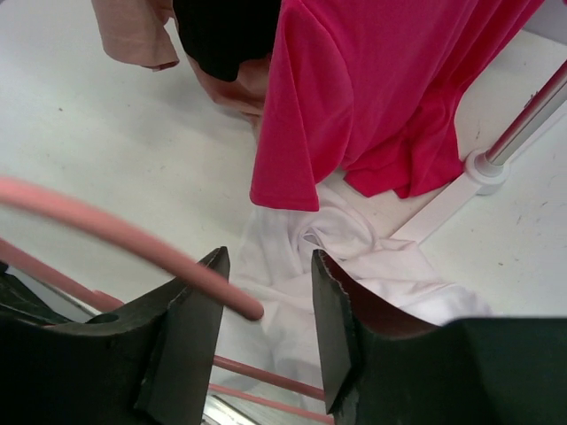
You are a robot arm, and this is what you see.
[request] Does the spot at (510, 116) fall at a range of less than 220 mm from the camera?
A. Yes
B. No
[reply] B
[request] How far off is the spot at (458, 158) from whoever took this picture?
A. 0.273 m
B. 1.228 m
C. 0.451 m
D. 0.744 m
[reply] C
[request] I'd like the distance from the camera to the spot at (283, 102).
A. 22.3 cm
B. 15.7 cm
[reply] A
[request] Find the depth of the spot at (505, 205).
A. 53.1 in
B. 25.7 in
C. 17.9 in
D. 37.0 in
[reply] C
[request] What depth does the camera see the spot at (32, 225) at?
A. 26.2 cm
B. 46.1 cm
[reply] B
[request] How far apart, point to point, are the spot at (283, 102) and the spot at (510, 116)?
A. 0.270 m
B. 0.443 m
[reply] B
